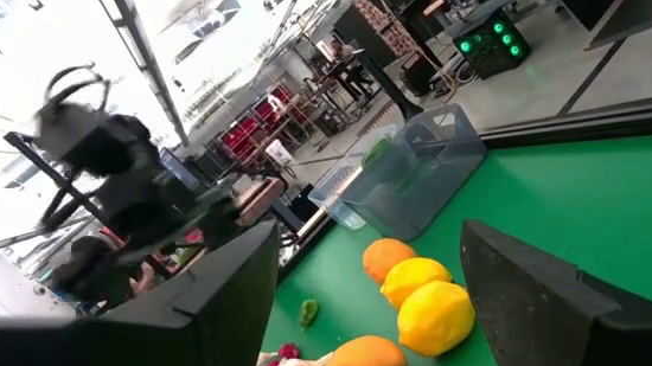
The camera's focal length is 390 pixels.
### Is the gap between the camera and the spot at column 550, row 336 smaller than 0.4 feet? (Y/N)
Y

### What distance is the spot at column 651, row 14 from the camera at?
It's 7.1 feet away.

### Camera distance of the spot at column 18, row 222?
The spot at column 18, row 222 sits about 12.7 feet away.

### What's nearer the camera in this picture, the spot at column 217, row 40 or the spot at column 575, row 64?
It looks like the spot at column 575, row 64 is nearer.

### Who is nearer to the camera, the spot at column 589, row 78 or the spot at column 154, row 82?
Closer: the spot at column 589, row 78

